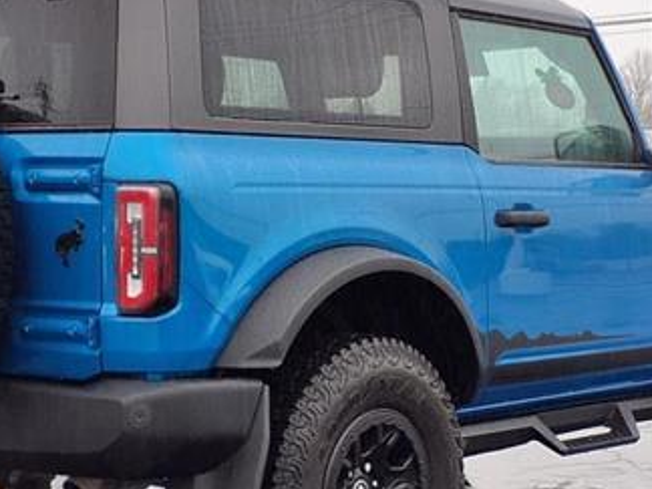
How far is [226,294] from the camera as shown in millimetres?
4209

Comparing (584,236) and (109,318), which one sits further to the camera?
(584,236)

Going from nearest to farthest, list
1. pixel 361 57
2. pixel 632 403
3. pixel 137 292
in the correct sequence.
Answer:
1. pixel 137 292
2. pixel 361 57
3. pixel 632 403

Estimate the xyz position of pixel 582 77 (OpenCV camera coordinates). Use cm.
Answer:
(99, -64, 590)

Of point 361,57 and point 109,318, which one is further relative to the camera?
point 361,57

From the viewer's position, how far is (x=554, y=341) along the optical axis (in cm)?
540

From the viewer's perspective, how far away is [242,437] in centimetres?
420

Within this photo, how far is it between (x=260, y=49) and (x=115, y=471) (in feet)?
4.45

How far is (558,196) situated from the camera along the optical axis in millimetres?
5411

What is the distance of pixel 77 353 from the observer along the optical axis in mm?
4173

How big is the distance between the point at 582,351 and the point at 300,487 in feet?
5.27

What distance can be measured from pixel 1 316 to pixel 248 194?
759 mm

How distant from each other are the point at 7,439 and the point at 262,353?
29.5 inches

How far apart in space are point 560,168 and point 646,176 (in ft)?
1.83

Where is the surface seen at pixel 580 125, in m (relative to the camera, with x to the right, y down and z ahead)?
(0.96, -0.45, 5.78)

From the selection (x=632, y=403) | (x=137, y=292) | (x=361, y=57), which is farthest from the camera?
(x=632, y=403)

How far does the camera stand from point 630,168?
19.3 feet

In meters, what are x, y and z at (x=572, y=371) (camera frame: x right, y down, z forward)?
(0.89, 0.46, 5.55)

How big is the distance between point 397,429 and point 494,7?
171 centimetres

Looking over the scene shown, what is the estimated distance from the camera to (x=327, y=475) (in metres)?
4.43

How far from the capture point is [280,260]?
437 cm

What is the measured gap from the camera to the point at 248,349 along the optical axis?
13.9 ft

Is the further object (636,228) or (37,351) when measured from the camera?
(636,228)
